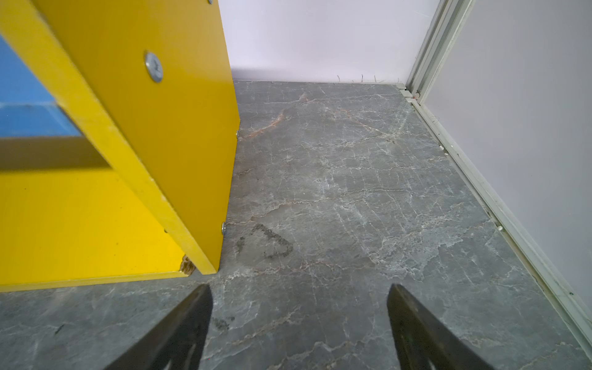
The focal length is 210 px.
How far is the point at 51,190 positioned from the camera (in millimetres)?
203

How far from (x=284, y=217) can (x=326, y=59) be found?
0.991 feet

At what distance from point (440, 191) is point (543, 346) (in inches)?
5.27

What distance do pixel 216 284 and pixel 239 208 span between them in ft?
0.220

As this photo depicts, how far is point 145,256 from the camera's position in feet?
0.547

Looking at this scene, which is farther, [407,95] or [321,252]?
[407,95]

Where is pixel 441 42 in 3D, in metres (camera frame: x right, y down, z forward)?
(0.249, -0.223, 0.359)

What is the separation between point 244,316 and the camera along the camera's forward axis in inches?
6.03

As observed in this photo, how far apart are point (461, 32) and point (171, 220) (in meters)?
0.456

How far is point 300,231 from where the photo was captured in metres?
0.196

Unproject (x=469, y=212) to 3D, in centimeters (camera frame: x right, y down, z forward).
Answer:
(18.3, 3.3, 22.0)

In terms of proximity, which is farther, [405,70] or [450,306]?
[405,70]

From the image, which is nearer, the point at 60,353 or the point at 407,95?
the point at 60,353

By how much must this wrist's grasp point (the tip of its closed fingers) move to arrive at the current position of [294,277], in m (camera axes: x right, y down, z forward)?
(-0.003, 0.024, 0.076)

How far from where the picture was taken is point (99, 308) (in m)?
0.152

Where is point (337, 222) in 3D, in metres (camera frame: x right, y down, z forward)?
(0.039, 0.039, 0.205)

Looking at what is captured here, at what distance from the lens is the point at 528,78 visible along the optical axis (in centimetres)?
24.5

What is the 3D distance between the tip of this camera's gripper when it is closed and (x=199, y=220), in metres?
0.079

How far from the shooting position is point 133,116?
0.253 feet

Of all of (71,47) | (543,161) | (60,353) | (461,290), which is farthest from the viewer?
(543,161)

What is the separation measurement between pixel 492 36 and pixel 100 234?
0.501 meters

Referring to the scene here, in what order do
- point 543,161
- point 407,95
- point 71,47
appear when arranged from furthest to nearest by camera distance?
point 407,95 → point 543,161 → point 71,47

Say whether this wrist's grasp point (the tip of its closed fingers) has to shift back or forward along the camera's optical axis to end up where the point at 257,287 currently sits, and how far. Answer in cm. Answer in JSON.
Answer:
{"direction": "forward", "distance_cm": 7.0}

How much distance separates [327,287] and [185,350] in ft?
0.373

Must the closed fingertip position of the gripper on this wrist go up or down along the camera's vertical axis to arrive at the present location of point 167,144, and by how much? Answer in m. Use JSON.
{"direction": "up", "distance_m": 0.067}

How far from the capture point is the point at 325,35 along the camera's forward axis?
351 mm

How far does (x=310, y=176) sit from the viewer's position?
0.240 m
